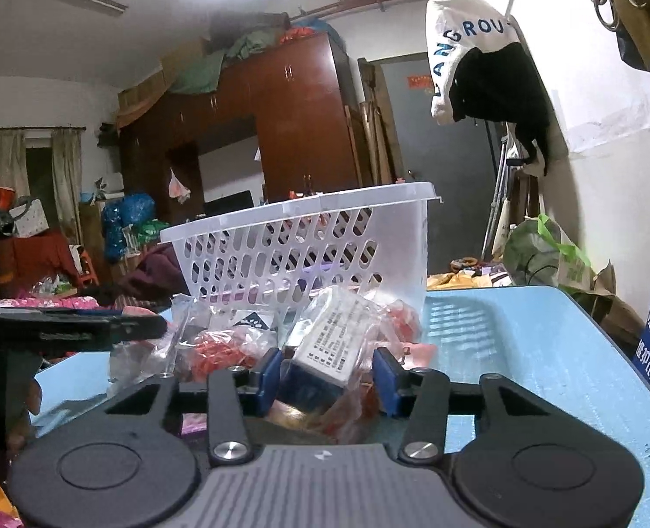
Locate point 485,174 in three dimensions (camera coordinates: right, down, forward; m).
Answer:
(1.302, -0.736, 2.343)

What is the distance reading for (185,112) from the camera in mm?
2707

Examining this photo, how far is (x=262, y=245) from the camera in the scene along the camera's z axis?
27.3 centimetres

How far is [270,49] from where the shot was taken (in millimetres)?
2309

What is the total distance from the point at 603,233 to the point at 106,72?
4715mm

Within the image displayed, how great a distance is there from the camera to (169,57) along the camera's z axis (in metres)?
2.640

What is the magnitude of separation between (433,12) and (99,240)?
360.3 cm

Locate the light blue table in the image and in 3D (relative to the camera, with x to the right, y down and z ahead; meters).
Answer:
(528, 336), at (0.167, 0.058, 0.224)

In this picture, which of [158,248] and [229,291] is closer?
[229,291]

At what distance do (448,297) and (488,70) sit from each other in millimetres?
1103

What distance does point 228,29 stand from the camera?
240.2 centimetres

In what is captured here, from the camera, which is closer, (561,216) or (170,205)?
(561,216)

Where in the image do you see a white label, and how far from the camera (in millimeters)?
[328,357], 123 millimeters

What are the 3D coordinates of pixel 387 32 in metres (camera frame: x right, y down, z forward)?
(0.577, -2.207, 2.476)

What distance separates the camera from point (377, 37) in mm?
2521

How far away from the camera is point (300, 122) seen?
239.4 centimetres

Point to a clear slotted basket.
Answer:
(297, 209)

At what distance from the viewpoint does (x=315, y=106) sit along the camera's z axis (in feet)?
7.639

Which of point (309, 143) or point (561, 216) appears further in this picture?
point (309, 143)

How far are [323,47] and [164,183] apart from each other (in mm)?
2013
